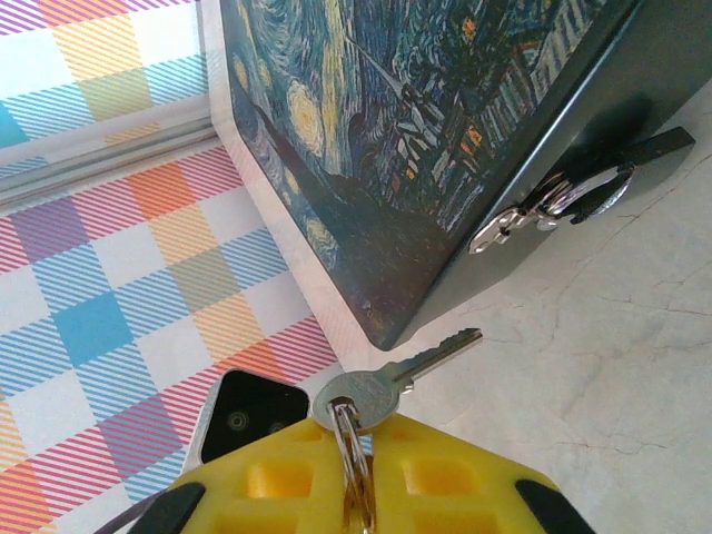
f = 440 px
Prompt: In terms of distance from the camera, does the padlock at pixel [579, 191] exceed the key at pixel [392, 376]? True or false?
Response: True.

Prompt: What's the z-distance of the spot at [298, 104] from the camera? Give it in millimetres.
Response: 182

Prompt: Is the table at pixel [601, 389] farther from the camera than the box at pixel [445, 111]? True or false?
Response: True.

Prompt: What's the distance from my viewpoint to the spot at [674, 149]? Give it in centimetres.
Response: 13.0

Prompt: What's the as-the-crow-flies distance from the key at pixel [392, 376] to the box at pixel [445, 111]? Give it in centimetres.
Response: 6.6

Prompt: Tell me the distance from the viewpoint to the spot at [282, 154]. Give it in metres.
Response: 0.225

